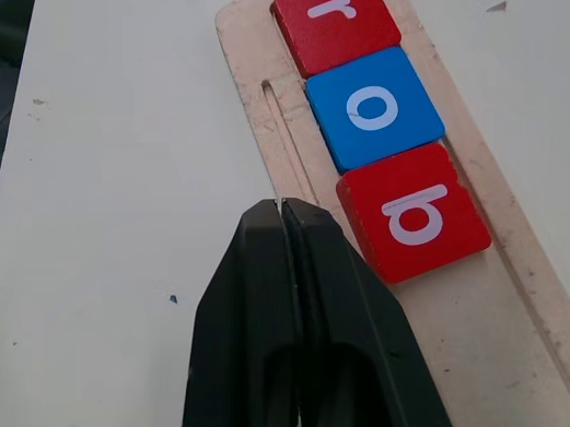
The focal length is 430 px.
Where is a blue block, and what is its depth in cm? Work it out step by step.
Pixel: (374, 110)
Opposite edges: (320, 128), (424, 89)
Span in the image = √((424 − 320)² + (128 − 89)²) = 111 px
Real span ≈ 3.1 cm
Distance = focal length × real span ÷ span in the image = 430 × 3.1 ÷ 111 = 12.0 cm
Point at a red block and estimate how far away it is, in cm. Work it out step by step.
Pixel: (415, 222)
Opposite edges: (356, 234), (466, 191)
Span in the image = √((466 − 356)² + (234 − 191)²) = 118 px
Real span ≈ 2.9 cm
Distance = focal length × real span ÷ span in the image = 430 × 2.9 ÷ 118 = 10.6 cm
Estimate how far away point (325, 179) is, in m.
0.12
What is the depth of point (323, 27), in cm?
12.9
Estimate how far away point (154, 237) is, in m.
0.13
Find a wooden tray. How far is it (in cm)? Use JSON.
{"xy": [505, 342], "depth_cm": 10.2}
